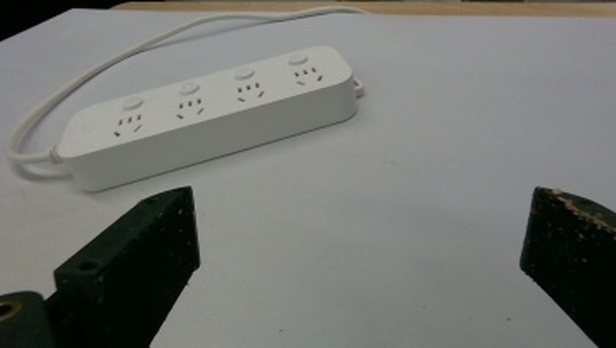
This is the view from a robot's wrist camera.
- camera depth of the spot at (335, 48): 361 millimetres
- lens-to-power strip at (210, 115) distance: 241 millimetres
- the spot at (566, 90) distance to camera: 253 millimetres
- the spot at (464, 122) distance from lens: 243 millimetres
- the power strip at (210, 115) / the spot at (276, 43) distance: 185 millimetres
- lens-to-spot at (185, 347) distance: 159 millimetres
- the spot at (276, 43) vs the spot at (261, 125) depth delta: 143 millimetres
- the spot at (532, 252) depth: 89 millimetres
